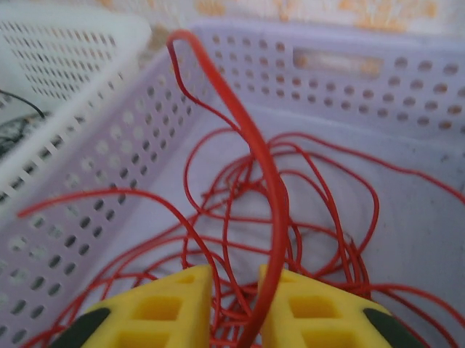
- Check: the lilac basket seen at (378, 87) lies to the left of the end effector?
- no
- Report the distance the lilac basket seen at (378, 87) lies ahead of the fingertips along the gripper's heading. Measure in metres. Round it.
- Still 0.16m.
